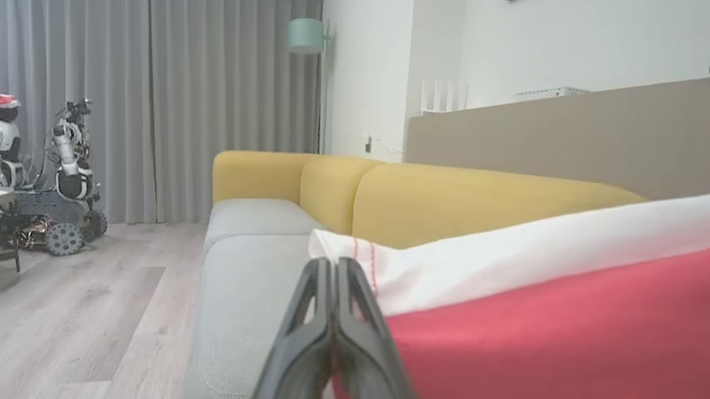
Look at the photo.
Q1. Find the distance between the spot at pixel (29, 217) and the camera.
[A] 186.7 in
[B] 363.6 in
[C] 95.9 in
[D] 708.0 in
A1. C

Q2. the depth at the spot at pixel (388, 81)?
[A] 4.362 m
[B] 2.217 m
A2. B

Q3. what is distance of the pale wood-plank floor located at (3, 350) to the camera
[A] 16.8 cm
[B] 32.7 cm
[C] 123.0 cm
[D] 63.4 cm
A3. C

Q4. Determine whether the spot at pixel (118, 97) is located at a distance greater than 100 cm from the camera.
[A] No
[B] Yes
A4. B

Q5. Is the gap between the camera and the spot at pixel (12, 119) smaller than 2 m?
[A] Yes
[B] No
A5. B

